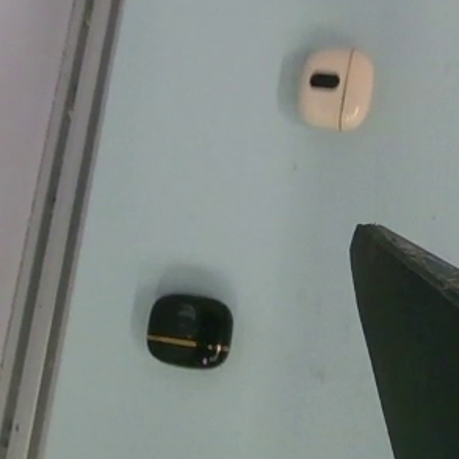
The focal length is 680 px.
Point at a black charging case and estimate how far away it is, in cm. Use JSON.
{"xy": [190, 331], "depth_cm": 41.1}
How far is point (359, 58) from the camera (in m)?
0.427
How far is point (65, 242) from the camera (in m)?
0.480
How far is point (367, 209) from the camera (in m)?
0.419
